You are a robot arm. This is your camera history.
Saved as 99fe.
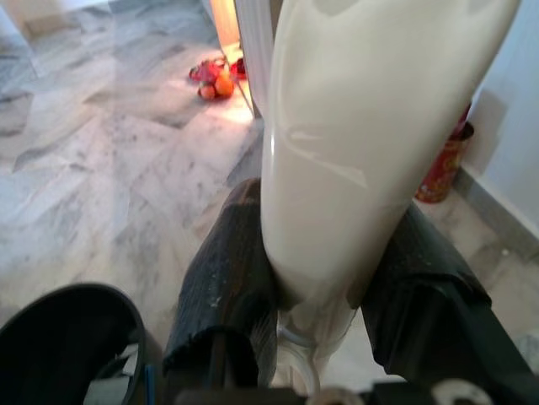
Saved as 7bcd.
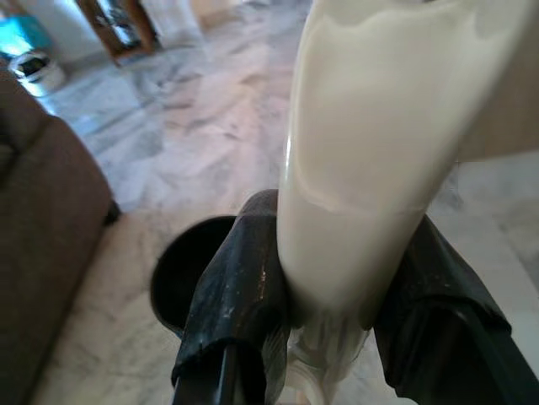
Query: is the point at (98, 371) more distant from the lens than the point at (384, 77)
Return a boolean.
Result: true
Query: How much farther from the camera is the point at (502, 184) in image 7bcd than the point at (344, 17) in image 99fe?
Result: 0.926m
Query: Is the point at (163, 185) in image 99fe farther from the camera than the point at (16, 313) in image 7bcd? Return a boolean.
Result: true
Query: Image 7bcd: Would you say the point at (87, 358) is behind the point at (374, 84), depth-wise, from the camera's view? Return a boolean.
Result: true
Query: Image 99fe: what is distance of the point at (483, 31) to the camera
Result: about 0.063m
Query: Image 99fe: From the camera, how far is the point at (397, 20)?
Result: about 0.064m
